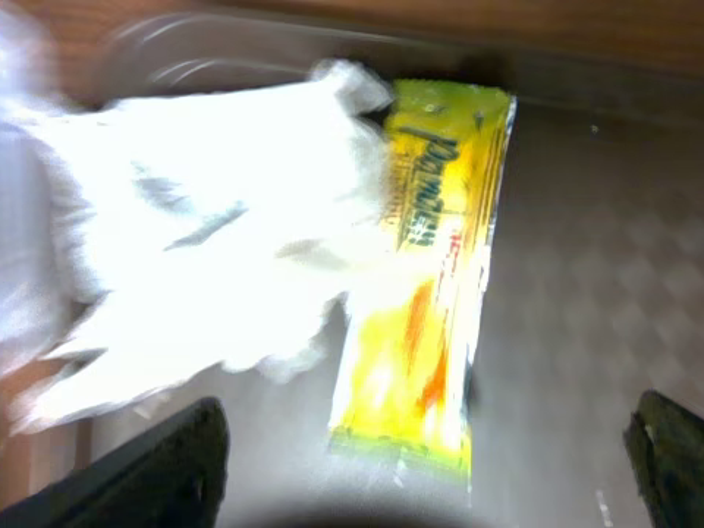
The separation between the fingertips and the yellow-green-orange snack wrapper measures 7.5 centimetres.
